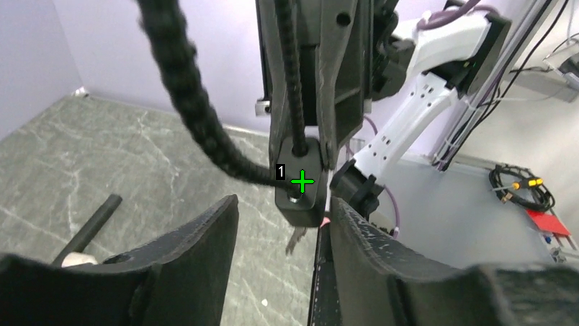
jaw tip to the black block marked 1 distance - 1 inch
